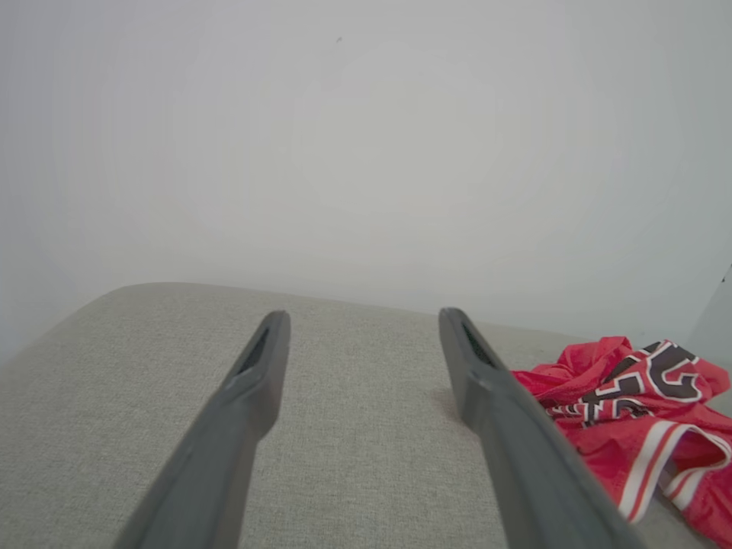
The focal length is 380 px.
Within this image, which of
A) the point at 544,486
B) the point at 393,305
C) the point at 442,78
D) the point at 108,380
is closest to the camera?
the point at 544,486

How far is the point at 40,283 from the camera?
2.101 feet

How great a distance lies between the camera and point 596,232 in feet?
2.11

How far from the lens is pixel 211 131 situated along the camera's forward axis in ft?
1.79

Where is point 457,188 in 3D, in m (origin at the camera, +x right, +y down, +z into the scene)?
(0.146, -0.138, 0.597)

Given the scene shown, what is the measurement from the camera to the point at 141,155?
55.3cm

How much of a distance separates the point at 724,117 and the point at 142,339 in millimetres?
890

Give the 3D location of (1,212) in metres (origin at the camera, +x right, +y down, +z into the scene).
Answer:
(-0.593, -0.101, 0.583)

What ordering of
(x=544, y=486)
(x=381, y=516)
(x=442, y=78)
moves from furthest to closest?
(x=442, y=78), (x=381, y=516), (x=544, y=486)

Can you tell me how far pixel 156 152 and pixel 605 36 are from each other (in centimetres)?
68.5

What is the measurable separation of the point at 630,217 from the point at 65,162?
3.029 ft

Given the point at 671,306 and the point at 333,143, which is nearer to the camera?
the point at 333,143

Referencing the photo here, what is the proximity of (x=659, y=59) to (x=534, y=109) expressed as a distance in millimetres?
202

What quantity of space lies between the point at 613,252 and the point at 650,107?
0.797 feet

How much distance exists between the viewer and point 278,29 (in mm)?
496

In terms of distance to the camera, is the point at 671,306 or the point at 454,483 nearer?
the point at 454,483

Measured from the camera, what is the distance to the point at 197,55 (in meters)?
0.50

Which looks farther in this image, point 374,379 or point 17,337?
point 17,337

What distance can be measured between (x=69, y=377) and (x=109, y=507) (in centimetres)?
14.7

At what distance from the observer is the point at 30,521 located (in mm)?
211

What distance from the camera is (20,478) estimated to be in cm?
23.2

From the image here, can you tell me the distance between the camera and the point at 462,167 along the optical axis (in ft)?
1.92

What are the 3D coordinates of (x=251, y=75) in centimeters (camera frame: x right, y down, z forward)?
(-16.2, -28.0, 51.7)
